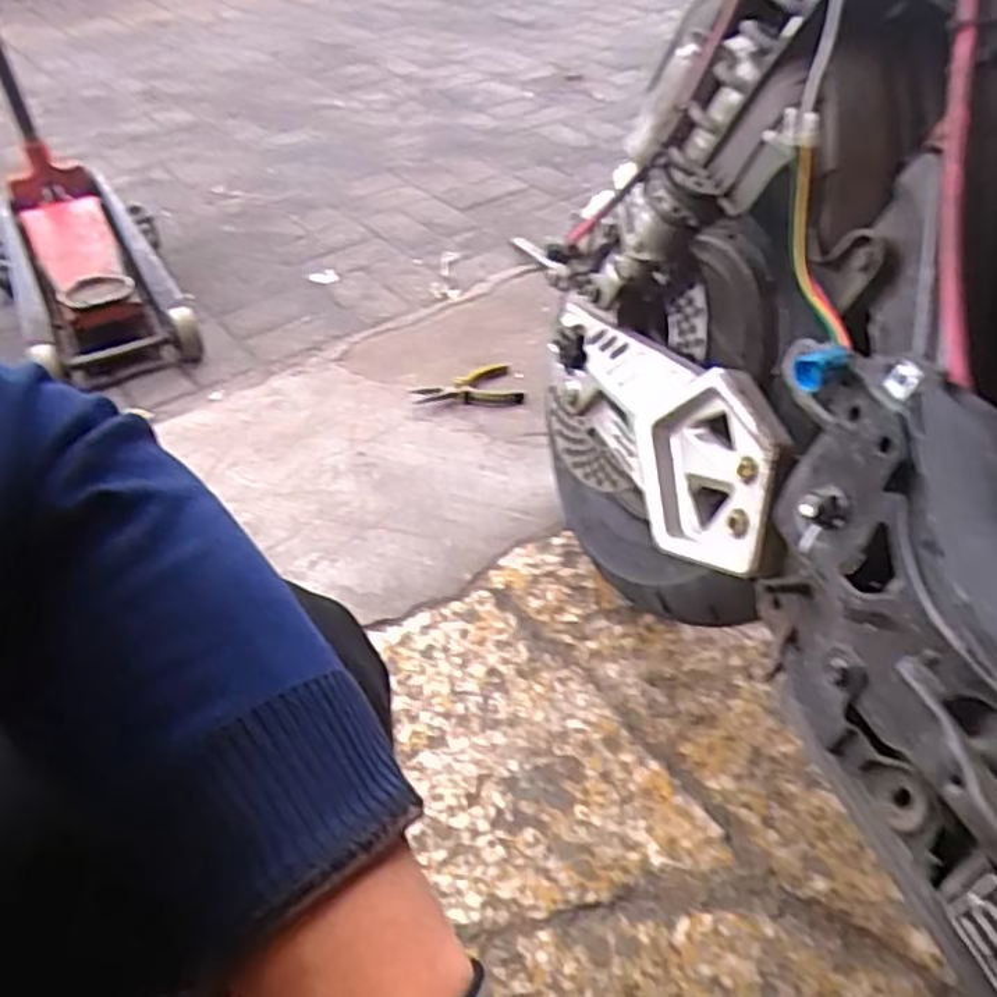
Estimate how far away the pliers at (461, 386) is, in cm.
117.3
